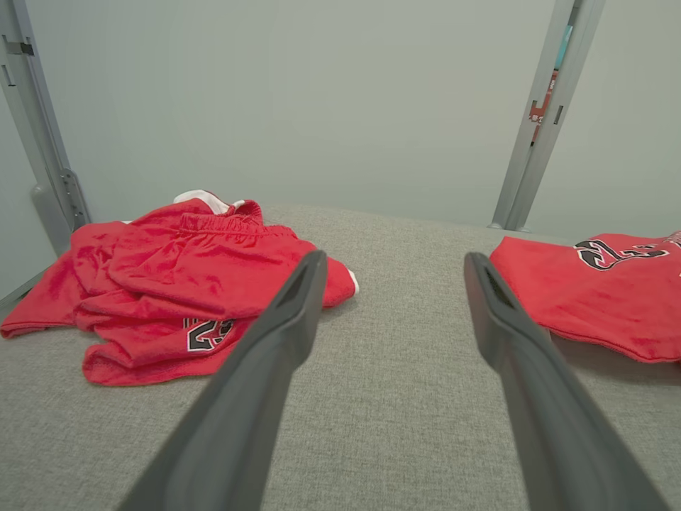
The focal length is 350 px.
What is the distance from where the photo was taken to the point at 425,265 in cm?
34.2

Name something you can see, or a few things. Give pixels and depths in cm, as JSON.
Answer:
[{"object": "jersey", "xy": [640, 297], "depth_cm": 23.4}]

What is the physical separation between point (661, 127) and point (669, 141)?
3.6 cm

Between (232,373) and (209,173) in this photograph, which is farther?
(209,173)

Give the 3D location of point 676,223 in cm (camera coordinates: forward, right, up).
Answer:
(65.3, 72.5, 6.9)

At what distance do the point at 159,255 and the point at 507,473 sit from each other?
30.4cm

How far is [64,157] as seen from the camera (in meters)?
0.824

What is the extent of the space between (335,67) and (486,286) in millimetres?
652

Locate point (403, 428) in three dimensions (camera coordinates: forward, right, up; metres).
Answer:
(0.204, 0.038, -0.102)

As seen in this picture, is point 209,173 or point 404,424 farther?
point 209,173

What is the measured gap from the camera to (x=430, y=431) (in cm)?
20.2

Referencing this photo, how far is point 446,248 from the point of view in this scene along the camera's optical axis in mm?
374

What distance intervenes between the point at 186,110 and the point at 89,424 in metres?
0.662

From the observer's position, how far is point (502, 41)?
55.7 cm

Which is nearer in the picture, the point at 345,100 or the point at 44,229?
the point at 345,100

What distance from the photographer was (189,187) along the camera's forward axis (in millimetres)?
812

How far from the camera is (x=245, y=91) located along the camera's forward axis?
682mm

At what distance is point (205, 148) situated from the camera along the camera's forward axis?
2.487 feet
